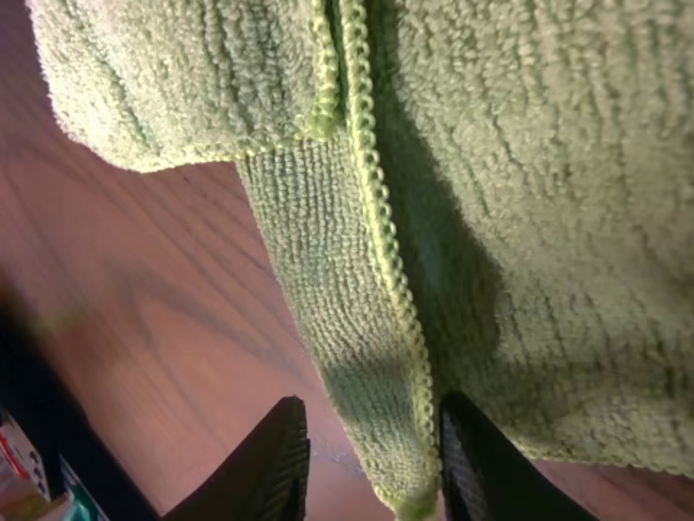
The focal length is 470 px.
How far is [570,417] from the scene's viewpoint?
0.279 feet

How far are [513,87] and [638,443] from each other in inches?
2.53

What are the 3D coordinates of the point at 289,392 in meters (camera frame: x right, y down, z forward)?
(-0.018, 0.042, 0.150)

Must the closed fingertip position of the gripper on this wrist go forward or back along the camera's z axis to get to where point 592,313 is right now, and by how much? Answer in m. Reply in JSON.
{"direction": "back", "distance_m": 0.021}

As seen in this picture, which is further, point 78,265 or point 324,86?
point 78,265

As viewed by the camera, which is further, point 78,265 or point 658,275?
point 78,265

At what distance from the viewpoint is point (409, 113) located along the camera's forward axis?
7.6 cm

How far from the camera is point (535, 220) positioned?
7.2 centimetres

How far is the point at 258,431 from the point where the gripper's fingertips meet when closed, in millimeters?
26

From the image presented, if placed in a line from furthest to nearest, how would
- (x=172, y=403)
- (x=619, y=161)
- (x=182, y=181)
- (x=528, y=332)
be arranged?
(x=172, y=403) > (x=182, y=181) > (x=528, y=332) > (x=619, y=161)

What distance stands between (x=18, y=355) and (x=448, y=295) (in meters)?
0.367

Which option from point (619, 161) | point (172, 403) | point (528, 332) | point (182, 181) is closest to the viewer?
point (619, 161)

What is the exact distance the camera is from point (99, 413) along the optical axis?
288mm

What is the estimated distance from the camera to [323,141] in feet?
0.296

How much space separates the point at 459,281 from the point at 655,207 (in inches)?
1.36

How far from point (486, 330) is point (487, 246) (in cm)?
1.8

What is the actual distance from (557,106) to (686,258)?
27 millimetres

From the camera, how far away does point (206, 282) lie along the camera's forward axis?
0.522 ft

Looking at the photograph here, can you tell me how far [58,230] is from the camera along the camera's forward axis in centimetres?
22.9

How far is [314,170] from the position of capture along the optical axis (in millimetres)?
96

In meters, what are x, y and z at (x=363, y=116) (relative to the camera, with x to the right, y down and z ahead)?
(0.003, -0.024, 0.079)

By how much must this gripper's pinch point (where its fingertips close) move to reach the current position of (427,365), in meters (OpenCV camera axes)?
(0.013, -0.013, 0.000)

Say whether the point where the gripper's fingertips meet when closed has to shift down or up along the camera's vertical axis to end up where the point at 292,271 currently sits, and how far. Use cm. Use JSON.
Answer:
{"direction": "up", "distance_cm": 3.2}

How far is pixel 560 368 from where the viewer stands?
3.23 inches

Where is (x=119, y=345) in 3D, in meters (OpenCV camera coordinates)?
(-0.109, 0.040, 0.228)

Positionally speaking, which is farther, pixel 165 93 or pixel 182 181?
pixel 182 181
